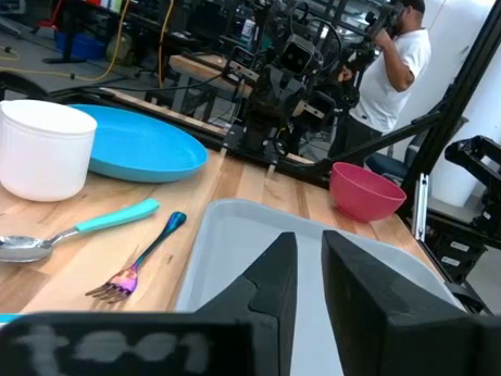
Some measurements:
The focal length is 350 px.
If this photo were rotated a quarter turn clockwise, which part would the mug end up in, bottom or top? Top.
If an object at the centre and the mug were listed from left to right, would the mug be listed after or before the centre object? Before.
